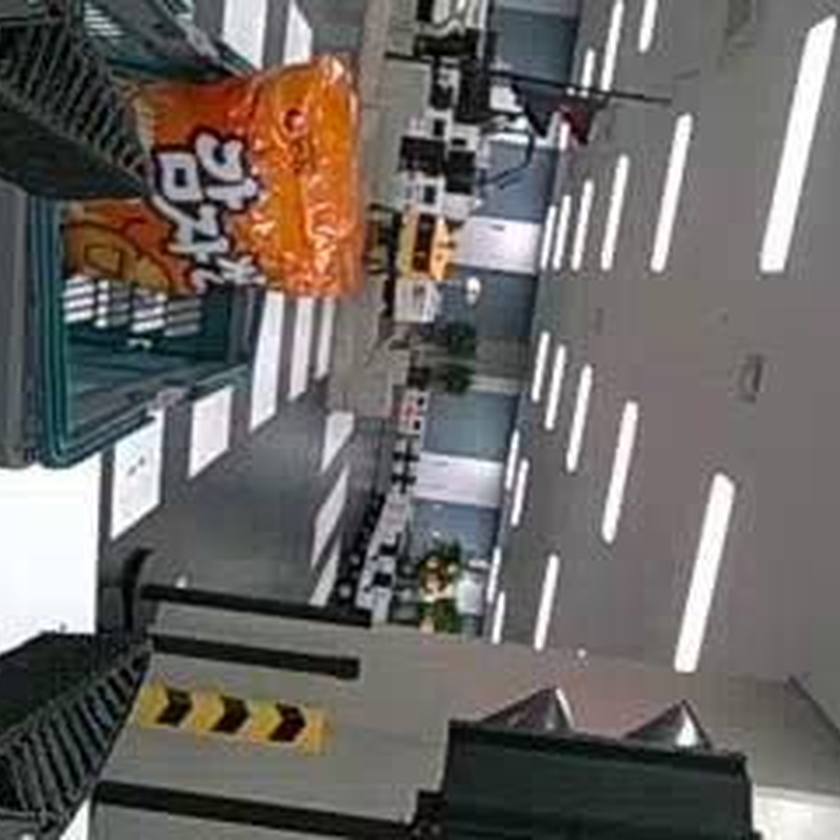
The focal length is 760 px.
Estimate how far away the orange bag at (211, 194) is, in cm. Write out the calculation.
True span ≈ 12.3 cm
Endpoints: (211, 85), (211, 281)
Span in pixels = 281 - 85 = 196 px
Depth = focal length * true span / span in pixels = 760 * 12.3 / 196 = 47.7 cm
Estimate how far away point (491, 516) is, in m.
11.685
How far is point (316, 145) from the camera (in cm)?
44.5
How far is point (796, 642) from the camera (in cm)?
324.6
